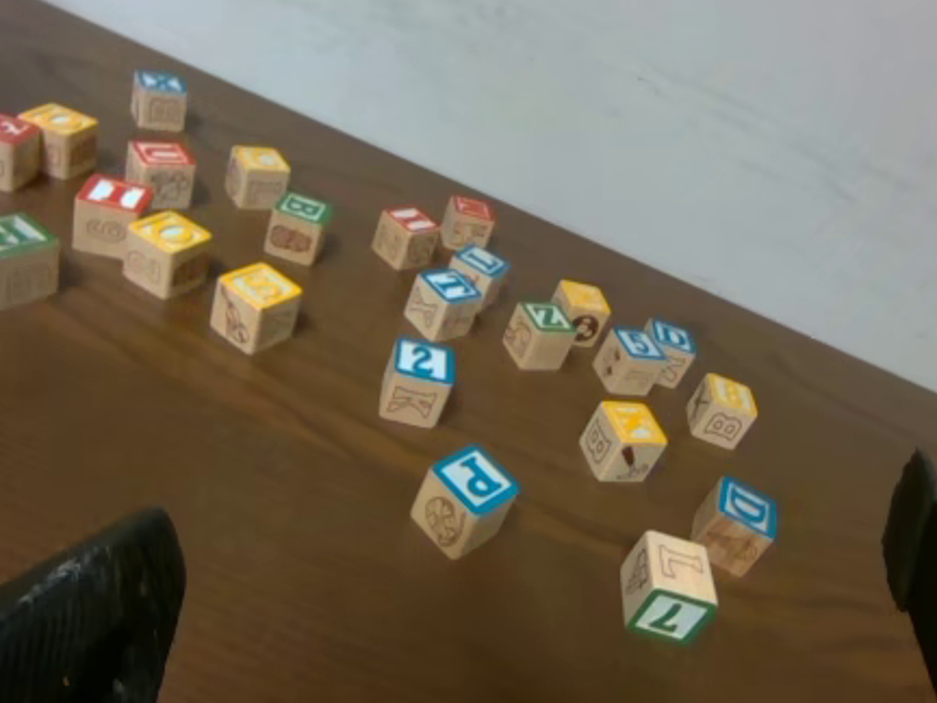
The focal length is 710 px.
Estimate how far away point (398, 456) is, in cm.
33.3
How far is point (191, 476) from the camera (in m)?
0.283
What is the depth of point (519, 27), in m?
0.558
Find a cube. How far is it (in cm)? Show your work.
Position in the image: (469, 489)
Edge pixels: (427, 536), (498, 465)
Span in pixels = sqrt((498 - 427)^2 + (536 - 465)^2) = 100 px
Real span: about 4.2 cm
Depth = focal length * real span / span in pixels = 710 * 4.2 / 100 = 29.8 cm
